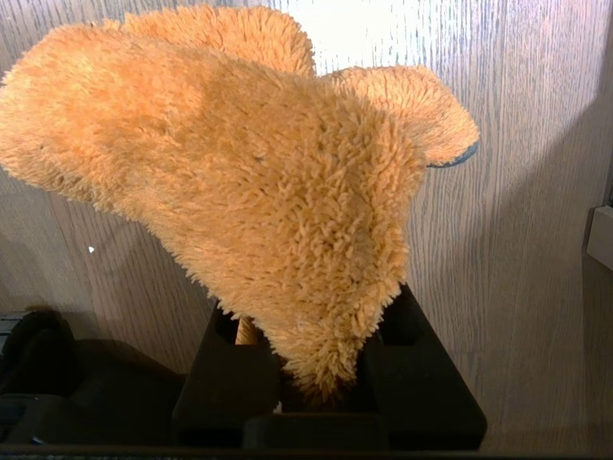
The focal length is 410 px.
Operator: Roughly how far is the spot at pixel (147, 263) from the spot at pixel (117, 315) in the actual scene?
Robot: around 87 millimeters
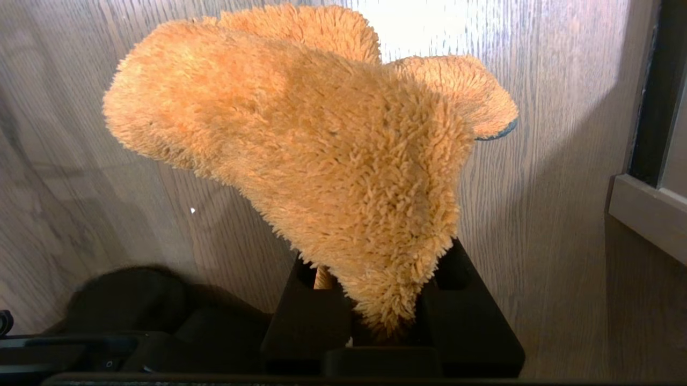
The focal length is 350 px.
Operator: Roughly how far is the spot at pixel (18, 273) from the spot at pixel (95, 243) in the actual scene?
Robot: around 140 millimeters
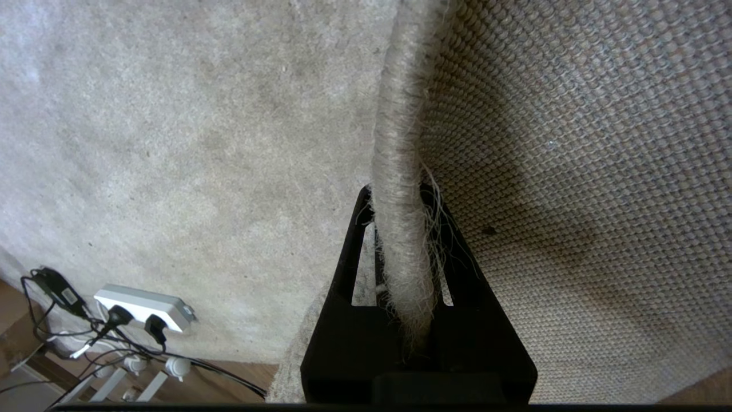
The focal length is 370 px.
Operator: Roughly how far is the spot at pixel (110, 356) from the white power strip seen at (140, 306) in the actual scene?
Robot: around 503 millimeters
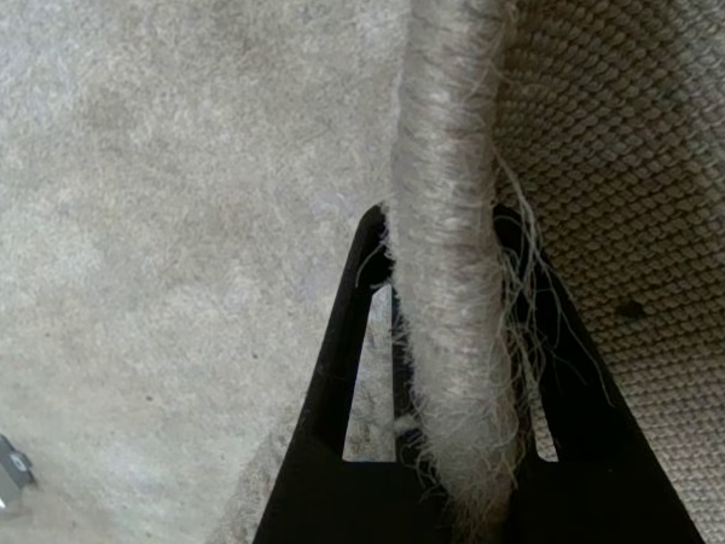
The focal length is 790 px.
Operator: Roughly how far is the spot at pixel (81, 145) from the spot at pixel (224, 306) in the actual scene?
Robot: around 102 millimeters
